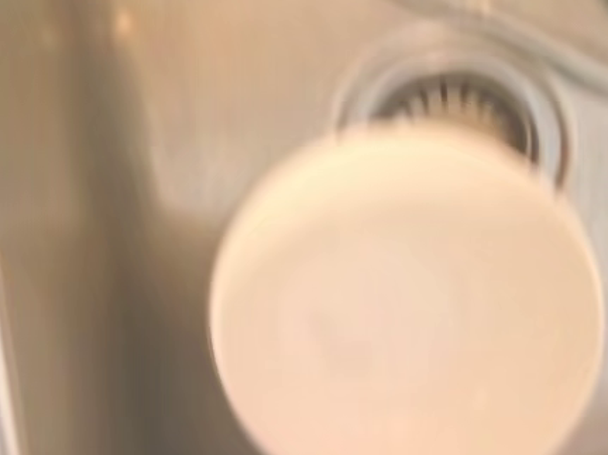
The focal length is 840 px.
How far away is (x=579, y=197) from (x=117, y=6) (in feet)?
0.83

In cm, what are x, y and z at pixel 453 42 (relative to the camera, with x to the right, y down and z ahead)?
(7.7, -9.6, 44.0)

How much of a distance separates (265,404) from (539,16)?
0.26 metres

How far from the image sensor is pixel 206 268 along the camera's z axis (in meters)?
0.43

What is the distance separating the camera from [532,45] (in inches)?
17.41

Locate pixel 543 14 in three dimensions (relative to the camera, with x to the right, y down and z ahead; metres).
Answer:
(0.124, -0.110, 0.443)

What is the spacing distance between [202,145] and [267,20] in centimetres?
7.3

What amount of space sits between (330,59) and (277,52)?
0.092 ft

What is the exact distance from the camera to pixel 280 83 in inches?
17.21

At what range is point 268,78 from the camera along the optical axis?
1.433ft

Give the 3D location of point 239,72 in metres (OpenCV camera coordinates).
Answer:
(-0.034, -0.080, 0.436)

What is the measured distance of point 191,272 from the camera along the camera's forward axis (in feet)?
1.42

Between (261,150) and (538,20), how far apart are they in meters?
0.16

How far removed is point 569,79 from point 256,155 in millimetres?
167

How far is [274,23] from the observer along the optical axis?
0.44 meters

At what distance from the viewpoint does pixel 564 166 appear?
1.430 feet

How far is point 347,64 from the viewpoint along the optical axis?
439mm

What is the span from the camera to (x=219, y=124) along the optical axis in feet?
1.43
